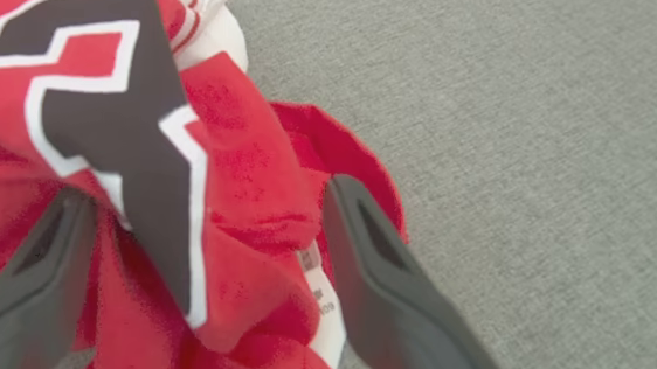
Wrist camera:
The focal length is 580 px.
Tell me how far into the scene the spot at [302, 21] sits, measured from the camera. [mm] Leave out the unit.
273

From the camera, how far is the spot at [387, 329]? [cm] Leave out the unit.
8.5

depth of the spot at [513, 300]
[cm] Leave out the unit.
20.8

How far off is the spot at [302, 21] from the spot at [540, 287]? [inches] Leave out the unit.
5.8

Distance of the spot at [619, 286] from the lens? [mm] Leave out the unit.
220

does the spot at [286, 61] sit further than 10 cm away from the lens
Yes

